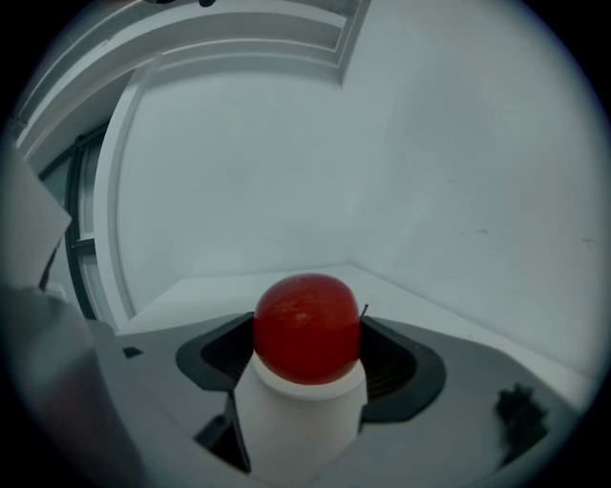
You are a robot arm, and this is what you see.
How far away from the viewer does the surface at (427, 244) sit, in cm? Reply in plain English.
Around 31.2 centimeters.
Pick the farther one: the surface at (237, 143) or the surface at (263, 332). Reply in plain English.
Farther: the surface at (237, 143)
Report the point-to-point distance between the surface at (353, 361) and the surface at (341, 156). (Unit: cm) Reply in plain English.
About 62.4 centimeters apart.
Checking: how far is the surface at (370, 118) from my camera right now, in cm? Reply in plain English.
Estimated at 40.8 centimeters.
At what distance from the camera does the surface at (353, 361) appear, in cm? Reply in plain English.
Approximately 6.7 centimeters.
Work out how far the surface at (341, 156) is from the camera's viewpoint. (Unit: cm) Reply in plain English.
51.9 centimeters, roughly.
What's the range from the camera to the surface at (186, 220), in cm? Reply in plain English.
Estimated at 40.0 centimeters.
